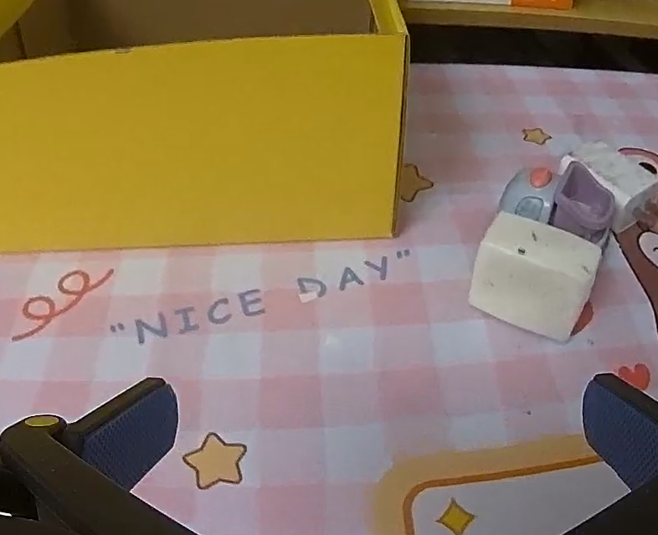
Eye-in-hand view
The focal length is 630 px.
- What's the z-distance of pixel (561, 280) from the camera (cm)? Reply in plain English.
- Roughly 26.0cm.
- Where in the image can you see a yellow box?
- (181, 89)
